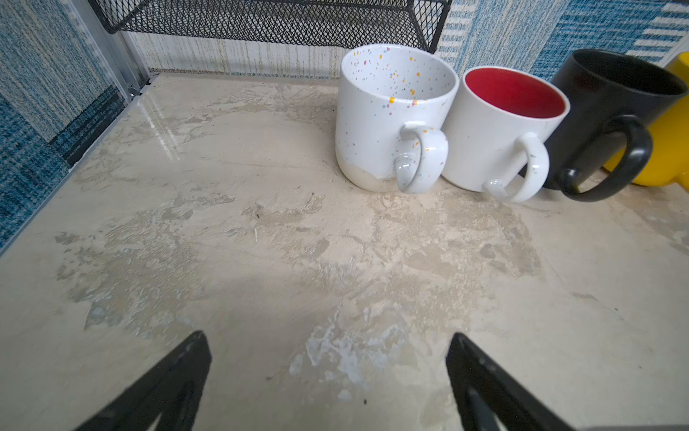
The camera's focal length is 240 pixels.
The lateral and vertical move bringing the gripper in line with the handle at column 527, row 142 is 150 mm to the right and 48 mm up.
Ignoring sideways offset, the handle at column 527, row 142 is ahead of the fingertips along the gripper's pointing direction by 119 mm.
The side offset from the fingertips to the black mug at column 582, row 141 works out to 224 mm to the right.
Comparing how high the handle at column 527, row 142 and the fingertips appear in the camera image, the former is higher.
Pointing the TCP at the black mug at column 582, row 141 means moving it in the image up.
